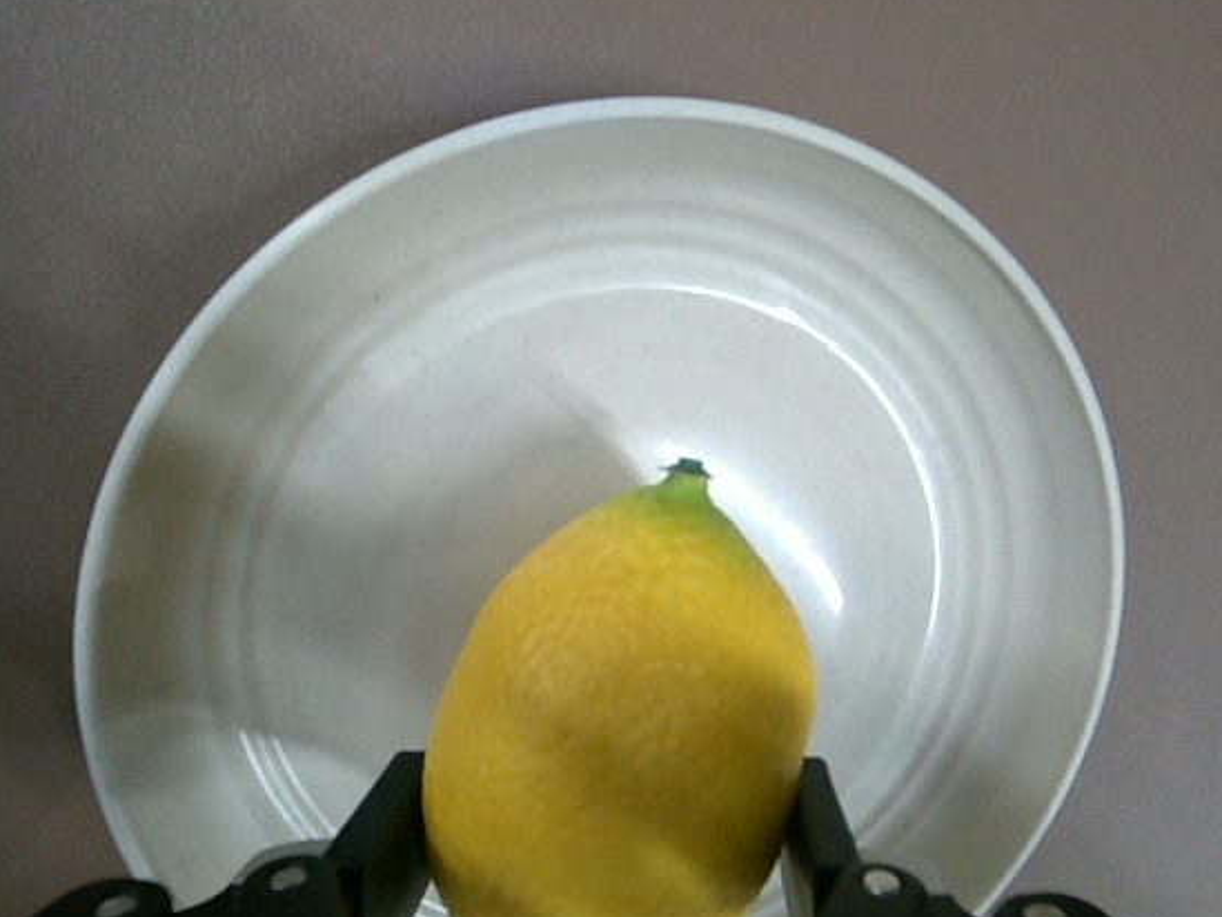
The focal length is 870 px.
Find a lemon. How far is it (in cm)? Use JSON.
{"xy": [624, 713], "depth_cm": 12.0}
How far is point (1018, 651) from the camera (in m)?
0.196
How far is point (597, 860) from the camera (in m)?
0.119
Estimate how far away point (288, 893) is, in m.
0.109
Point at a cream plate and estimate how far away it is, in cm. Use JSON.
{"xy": [570, 297], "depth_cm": 16.0}
